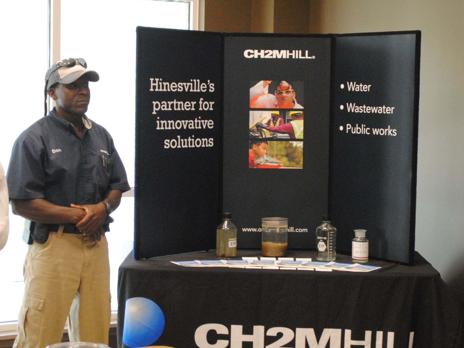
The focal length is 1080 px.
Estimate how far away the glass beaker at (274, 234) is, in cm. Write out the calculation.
Endpoints: (274, 217), (274, 257)
True size ≈ 21.2 cm
Size in pixels = 257 - 217 = 40 px
Depth = focal length * true size / size in pixels = 1080 * 21.2 / 40 = 572.4 cm
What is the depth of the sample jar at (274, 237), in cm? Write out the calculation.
Endpoints: (275, 217), (275, 256)
True size ≈ 21.1 cm
Size in pixels = 256 - 217 = 39 px
Depth = focal length * true size / size in pixels = 1080 * 21.1 / 39 = 584.3 cm
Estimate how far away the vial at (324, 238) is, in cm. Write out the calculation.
Endpoints: (326, 215), (326, 261)
True size ≈ 23.8 cm
Size in pixels = 261 - 215 = 46 px
Depth = focal length * true size / size in pixels = 1080 * 23.8 / 46 = 558.8 cm
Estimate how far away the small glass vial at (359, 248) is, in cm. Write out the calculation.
Endpoints: (360, 229), (360, 263)
True size ≈ 17.5 cm
Size in pixels = 263 - 229 = 34 px
Depth = focal length * true size / size in pixels = 1080 * 17.5 / 34 = 555.9 cm
